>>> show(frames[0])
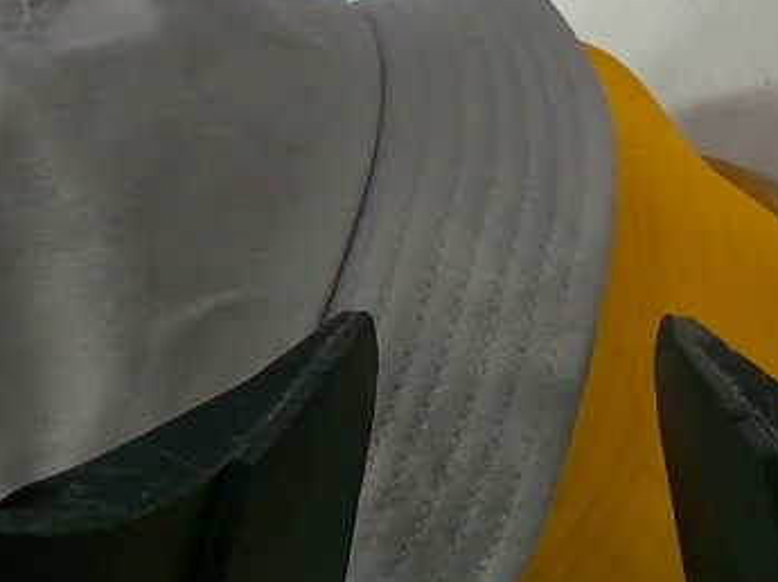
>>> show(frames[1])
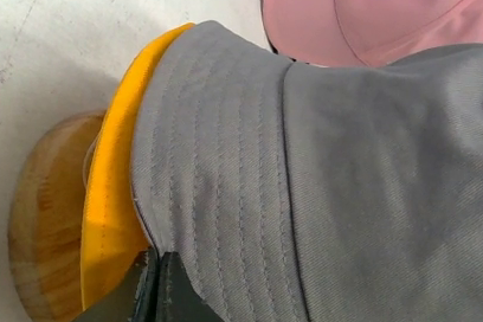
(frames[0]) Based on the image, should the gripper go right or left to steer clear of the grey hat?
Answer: Right
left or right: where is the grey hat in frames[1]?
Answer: Right
